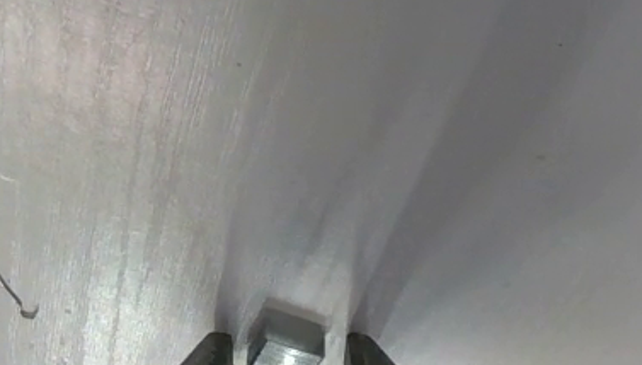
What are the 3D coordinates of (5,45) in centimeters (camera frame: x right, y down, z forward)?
(-4.8, -2.1, 11.2)

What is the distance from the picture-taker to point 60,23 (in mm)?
110

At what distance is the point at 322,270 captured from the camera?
13.6 centimetres

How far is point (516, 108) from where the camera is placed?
11.7 centimetres

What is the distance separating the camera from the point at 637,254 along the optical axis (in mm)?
133

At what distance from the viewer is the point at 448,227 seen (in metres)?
0.13

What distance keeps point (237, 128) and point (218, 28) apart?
1.7 cm

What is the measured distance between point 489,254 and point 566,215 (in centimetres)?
1.5

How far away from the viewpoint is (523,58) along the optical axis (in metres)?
0.11

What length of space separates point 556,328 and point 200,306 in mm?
70

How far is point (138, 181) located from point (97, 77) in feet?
0.06

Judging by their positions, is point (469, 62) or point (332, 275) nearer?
point (469, 62)

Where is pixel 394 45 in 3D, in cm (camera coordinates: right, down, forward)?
(1.1, -2.0, 11.1)

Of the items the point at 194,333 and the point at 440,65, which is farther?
the point at 194,333

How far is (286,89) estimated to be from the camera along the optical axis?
11.5 centimetres

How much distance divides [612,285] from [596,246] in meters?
0.01

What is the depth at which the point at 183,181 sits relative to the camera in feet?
0.41

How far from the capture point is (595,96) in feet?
0.38

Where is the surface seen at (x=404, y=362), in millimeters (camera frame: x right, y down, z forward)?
(17, 37, 150)

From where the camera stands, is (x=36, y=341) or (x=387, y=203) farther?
(x=36, y=341)
